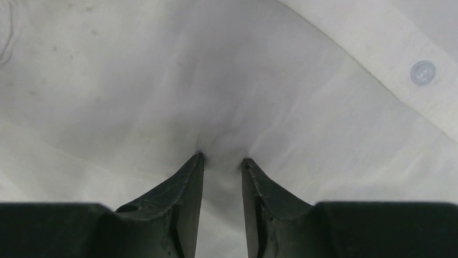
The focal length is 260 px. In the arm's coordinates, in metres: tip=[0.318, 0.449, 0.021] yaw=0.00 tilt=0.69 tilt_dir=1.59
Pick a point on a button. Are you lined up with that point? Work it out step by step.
Button: pixel (422, 74)
Spot straight below the gripper: (221, 163)
Gap right in the image ~ 0.105 m
Gap up in the image ~ 0.051 m
Image right, in the arm's axes = (cos(yaw), sin(yaw)) = (cos(0.00), sin(0.00)) = (1.000, 0.000)
Image up, in the arm's axes = (-sin(yaw), cos(yaw)) = (0.000, 1.000)
Move = gap right * image right + gap up * image up = 0.105 * (1.000, 0.000) + 0.051 * (0.000, 1.000) = (0.105, 0.051) m
Target = tip + move = (0.318, 0.449) + (0.105, 0.051) = (0.423, 0.500) m
Length of the move = sqrt(0.105**2 + 0.051**2) = 0.117 m
Lined up (within 0.02 m)? 0.117 >= 0.02, so no
